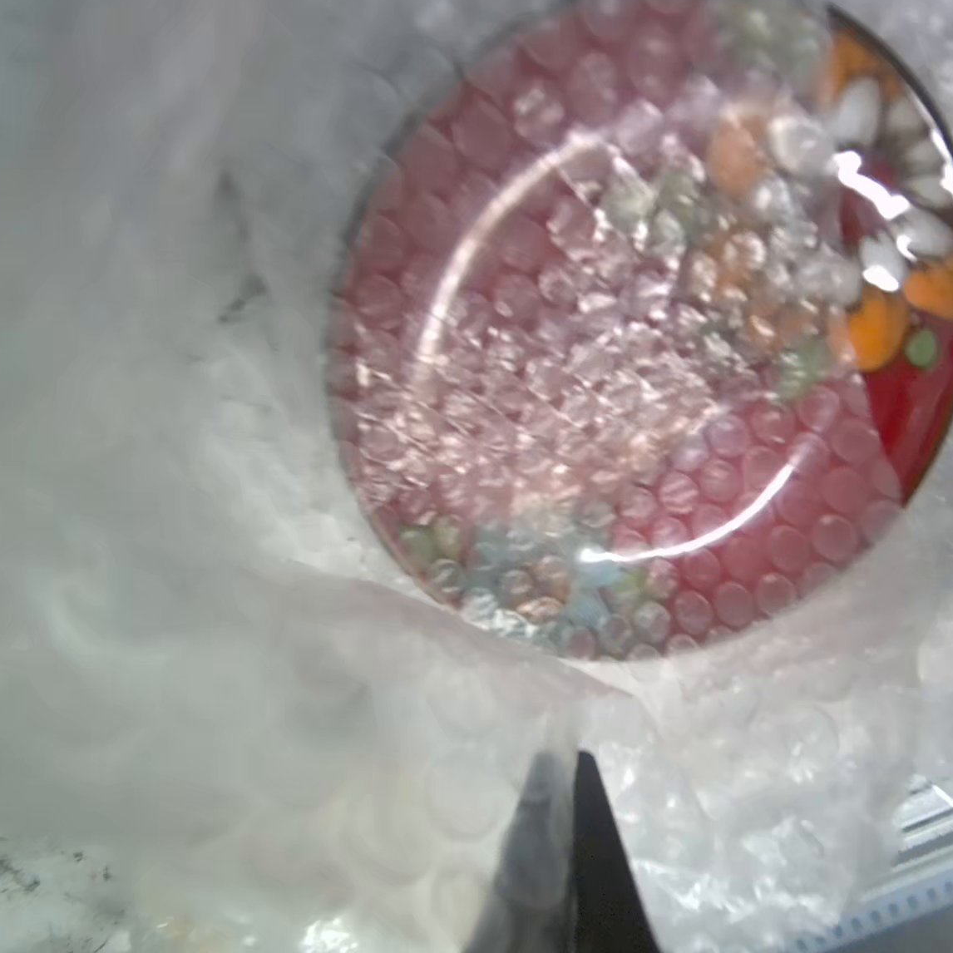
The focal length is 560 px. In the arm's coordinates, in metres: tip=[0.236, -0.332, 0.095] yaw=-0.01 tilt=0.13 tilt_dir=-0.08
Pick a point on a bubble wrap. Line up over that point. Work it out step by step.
Bubble wrap: at (130, 629)
Where the gripper would land: (518, 550)
Offset right in the picture ≈ -0.121 m
Offset up in the picture ≈ -0.033 m
Picture right, in the arm's axes = (cos(yaw), sin(yaw)) = (cos(-0.01), sin(-0.01)) = (1.000, -0.010)
Picture up, in the arm's axes = (-sin(yaw), cos(yaw)) = (0.010, 1.000)
Move = offset right · picture right + offset up · picture up = -0.121 · (1.000, -0.010) + (-0.033) · (0.010, 1.000) = (-0.121, -0.032) m
New position = tip + move = (0.236, -0.332) + (-0.121, -0.032) = (0.115, -0.364) m
Distance to move = √((-0.121)² + (-0.032)²) = 0.125 m
Lined up already (within 0.02 m)? 0.125 ≥ 0.02, so no
